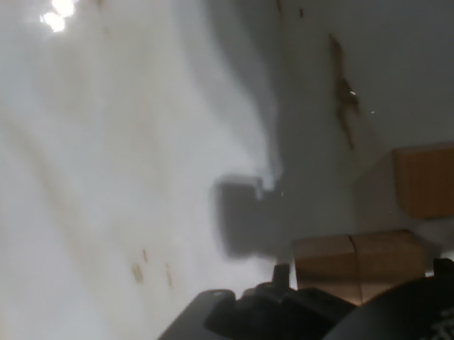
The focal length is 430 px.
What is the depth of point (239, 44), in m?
0.215
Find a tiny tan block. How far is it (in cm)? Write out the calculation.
Pixel: (324, 254)
Opposite edges: (297, 275), (357, 268)
Size in the image = sqrt((357 - 297)^2 + (275 - 268)^2) = 60 px
Physical size ≈ 2.8 cm
Distance from the camera = focal length * physical size / size in the image = 430 * 2.8 / 60 = 20.1 cm
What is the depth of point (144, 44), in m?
0.217
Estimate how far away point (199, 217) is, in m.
0.227
